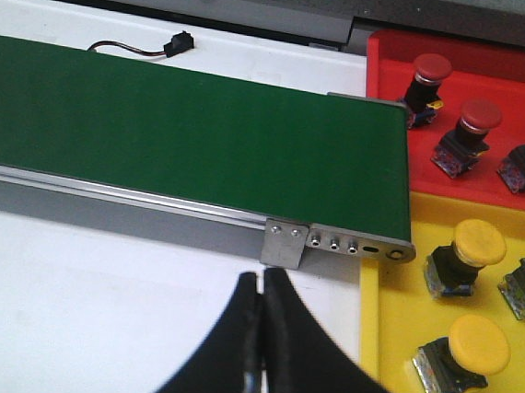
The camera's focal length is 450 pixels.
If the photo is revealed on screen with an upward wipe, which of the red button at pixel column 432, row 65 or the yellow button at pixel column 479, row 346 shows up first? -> the yellow button
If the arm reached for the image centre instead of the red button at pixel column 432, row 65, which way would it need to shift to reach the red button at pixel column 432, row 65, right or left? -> right
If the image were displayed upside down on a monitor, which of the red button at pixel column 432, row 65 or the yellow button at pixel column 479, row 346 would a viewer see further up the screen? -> the yellow button
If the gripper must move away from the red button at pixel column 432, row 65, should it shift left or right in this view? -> left
